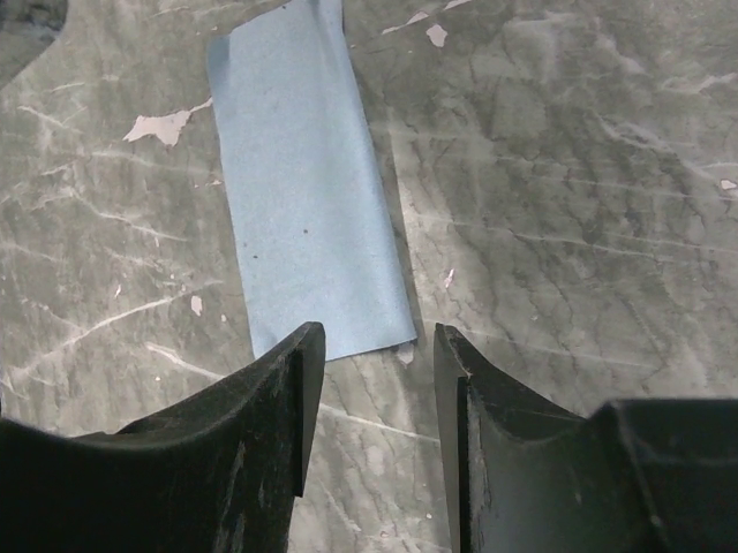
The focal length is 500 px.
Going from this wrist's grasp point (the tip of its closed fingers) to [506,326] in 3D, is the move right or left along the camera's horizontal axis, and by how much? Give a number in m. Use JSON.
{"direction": "right", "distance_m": 0.042}

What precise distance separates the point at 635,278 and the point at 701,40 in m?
0.07

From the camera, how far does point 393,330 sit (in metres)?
0.18

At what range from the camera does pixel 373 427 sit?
0.18 metres

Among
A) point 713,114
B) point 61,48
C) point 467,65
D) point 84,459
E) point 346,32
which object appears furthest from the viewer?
point 61,48

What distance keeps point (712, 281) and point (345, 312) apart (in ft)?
0.39

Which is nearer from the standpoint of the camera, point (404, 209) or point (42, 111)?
point (404, 209)

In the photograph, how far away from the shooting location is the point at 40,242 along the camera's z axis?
25.8 centimetres

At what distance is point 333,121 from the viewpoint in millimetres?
191

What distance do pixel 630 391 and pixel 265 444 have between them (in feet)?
0.36

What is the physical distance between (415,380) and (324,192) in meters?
0.08

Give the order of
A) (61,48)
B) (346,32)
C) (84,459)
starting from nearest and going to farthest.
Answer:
(84,459) → (346,32) → (61,48)

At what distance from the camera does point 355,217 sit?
185 millimetres

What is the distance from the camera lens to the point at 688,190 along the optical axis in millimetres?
140

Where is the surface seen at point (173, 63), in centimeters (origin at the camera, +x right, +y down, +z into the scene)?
(-8.7, -9.5, 22.7)

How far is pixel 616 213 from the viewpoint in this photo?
5.82 inches

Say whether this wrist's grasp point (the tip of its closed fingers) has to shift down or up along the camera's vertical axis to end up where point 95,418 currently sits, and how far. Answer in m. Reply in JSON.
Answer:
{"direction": "down", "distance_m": 0.047}

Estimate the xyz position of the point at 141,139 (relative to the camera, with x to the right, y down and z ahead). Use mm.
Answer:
(-104, -62, 233)

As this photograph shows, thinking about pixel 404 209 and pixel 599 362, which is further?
pixel 404 209

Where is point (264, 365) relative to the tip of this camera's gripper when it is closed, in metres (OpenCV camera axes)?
(-0.025, 0.001, -0.042)

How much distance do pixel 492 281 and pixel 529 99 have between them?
61mm

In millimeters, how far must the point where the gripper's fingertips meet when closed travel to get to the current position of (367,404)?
41

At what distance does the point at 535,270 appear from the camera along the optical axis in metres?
0.16

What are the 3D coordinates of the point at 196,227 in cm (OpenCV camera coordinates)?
(-7.3, -2.1, 21.7)

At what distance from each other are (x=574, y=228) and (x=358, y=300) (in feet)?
0.26

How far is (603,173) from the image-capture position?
0.492 feet

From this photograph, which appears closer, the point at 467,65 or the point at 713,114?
the point at 713,114
